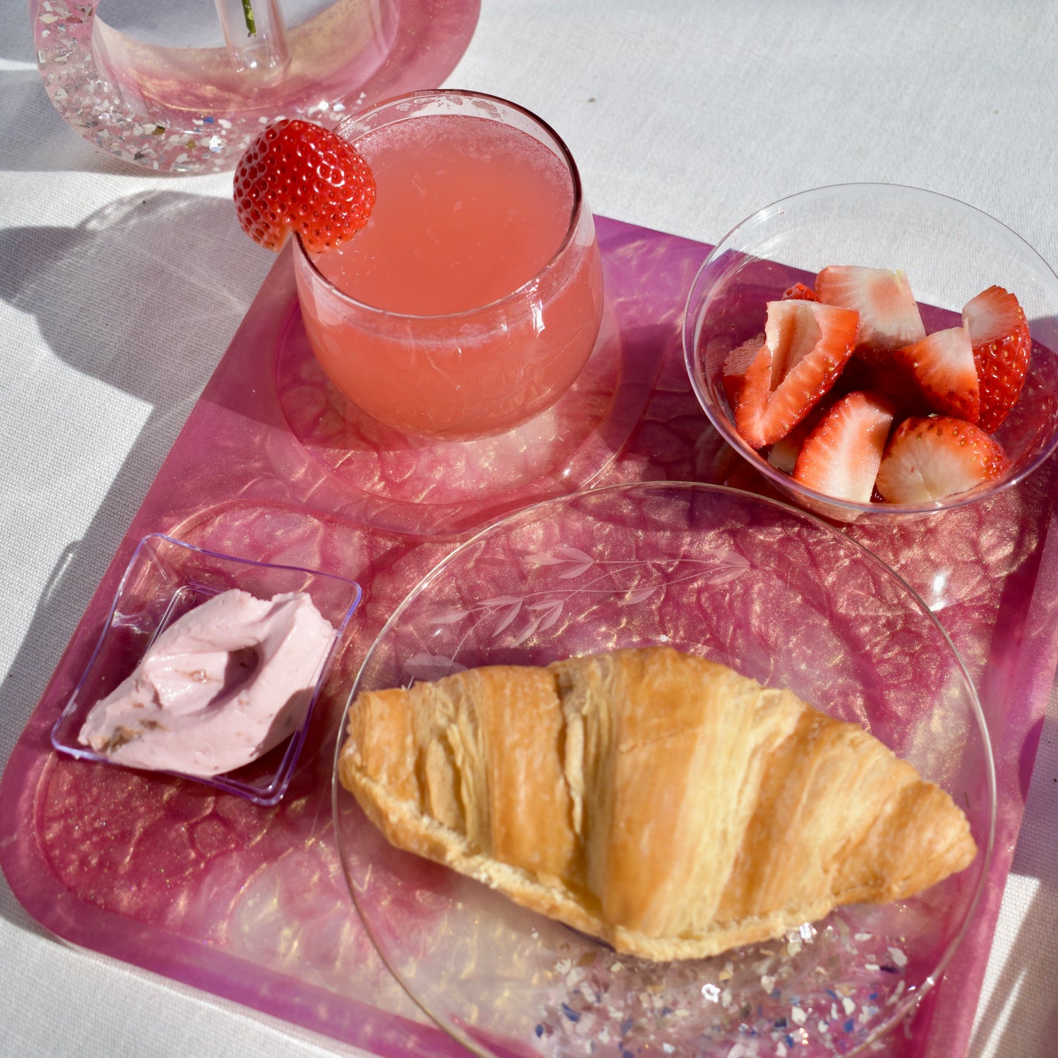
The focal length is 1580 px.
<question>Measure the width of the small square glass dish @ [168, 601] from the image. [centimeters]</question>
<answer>7.2 cm</answer>
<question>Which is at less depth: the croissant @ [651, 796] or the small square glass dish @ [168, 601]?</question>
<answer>the croissant</answer>
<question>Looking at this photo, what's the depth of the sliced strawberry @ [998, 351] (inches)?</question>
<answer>16.5 in</answer>
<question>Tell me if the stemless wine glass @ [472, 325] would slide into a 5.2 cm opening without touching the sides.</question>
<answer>no</answer>
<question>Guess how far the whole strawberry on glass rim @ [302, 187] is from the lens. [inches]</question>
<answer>15.2 in</answer>
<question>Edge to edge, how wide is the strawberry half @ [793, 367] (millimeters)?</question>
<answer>26 mm</answer>
